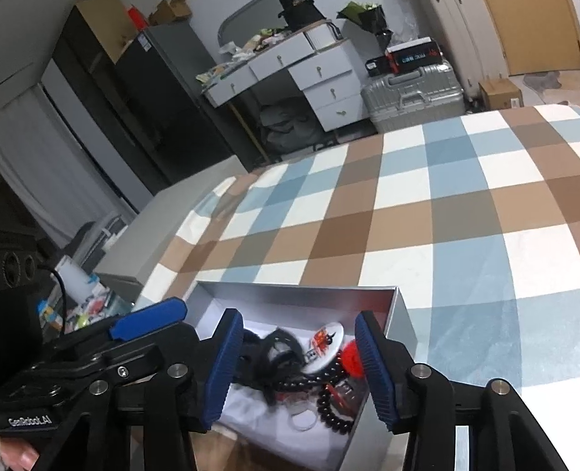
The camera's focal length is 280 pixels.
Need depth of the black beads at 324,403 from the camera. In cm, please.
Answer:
Approx. 15.7 cm.
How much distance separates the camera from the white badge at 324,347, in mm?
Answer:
Approx. 172 mm.
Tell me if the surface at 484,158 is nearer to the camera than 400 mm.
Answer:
Yes.
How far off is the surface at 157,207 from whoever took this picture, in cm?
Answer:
Approx. 69.2 cm.
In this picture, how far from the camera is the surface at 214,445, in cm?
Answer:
Approx. 17.3 cm.
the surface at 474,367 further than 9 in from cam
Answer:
No.
